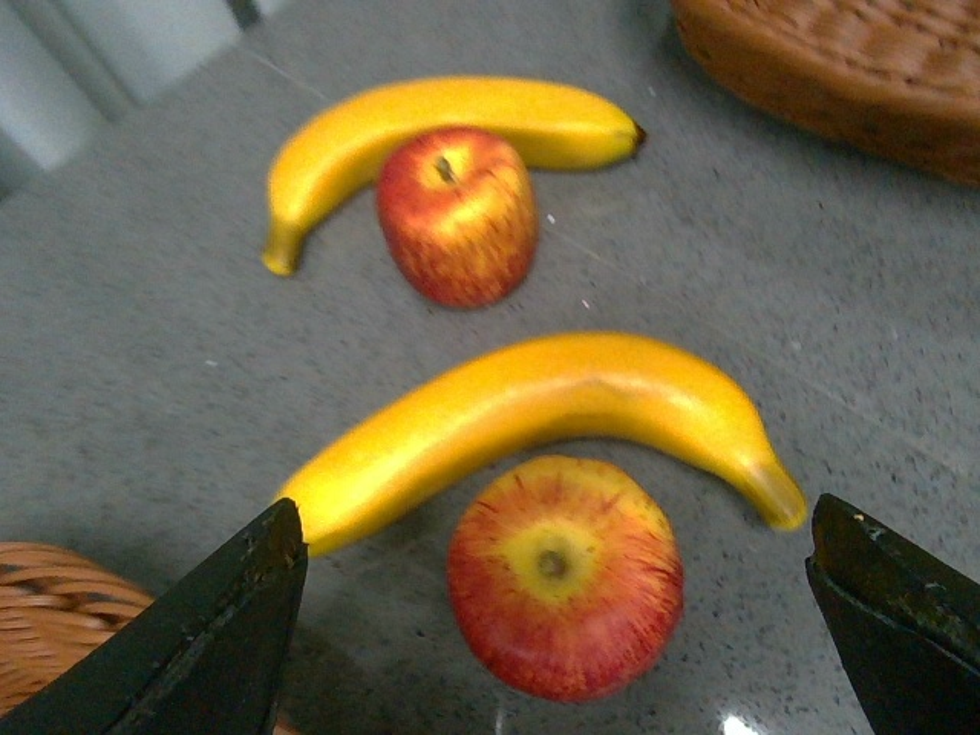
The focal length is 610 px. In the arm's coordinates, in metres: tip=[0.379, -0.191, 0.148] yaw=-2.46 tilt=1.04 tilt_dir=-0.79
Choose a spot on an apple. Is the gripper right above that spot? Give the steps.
Apple: pixel (567, 570)
Going straight down, the gripper lands at: (559, 588)
Error right in the picture ≈ 0.002 m
Error up in the picture ≈ 0.005 m
Picture right, in the arm's axes = (cos(yaw), sin(yaw)) = (cos(-2.46), sin(-2.46)) = (-0.777, -0.630)
Picture up, in the arm's axes = (-sin(yaw), cos(yaw)) = (0.630, -0.777)
Move = error right × picture right + error up × picture up = 0.002 × (-0.777, -0.630) + 0.005 × (0.630, -0.777) = (0.002, -0.005) m
Goal = tip + move = (0.379, -0.191) + (0.002, -0.005) = (0.381, -0.196) m
Distance to move = √(0.002² + (-0.005)²) = 0.005 m
Lined up (within 0.02 m)? 0.005 < 0.02, so yes
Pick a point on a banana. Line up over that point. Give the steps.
Banana: pixel (536, 391)
Going straight down, the gripper lands at: (559, 588)
Error right in the picture ≈ -0.007 m
Error up in the picture ≈ 0.071 m
Picture right, in the arm's axes = (cos(yaw), sin(yaw)) = (cos(-2.46), sin(-2.46)) = (-0.777, -0.630)
Picture up, in the arm's axes = (-sin(yaw), cos(yaw)) = (0.630, -0.777)
Move = error right × picture right + error up × picture up = -0.007 × (-0.777, -0.630) + 0.071 × (0.630, -0.777) = (0.050, -0.051) m
Goal = tip + move = (0.379, -0.191) + (0.050, -0.051) = (0.429, -0.242) m
Distance to move = √(0.050² + (-0.051)²) = 0.071 m
Lined up to begin with (within 0.02 m)? 0.071 ≥ 0.02, so no
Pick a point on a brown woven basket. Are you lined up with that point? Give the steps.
Brown woven basket: pixel (879, 75)
Going straight down, the gripper lands at: (559, 588)
Error right in the picture ≈ 0.137 m
Error up in the picture ≈ 0.197 m
Picture right, in the arm's axes = (cos(yaw), sin(yaw)) = (cos(-2.46), sin(-2.46)) = (-0.777, -0.630)
Picture up, in the arm's axes = (-sin(yaw), cos(yaw)) = (0.630, -0.777)
Move = error right × picture right + error up × picture up = 0.137 × (-0.777, -0.630) + 0.197 × (0.630, -0.777) = (0.018, -0.239) m
Goal = tip + move = (0.379, -0.191) + (0.018, -0.239) = (0.397, -0.430) m
Distance to move = √(0.018² + (-0.239)²) = 0.240 m
Lined up (within 0.02 m)? 0.240 ≥ 0.02, so no
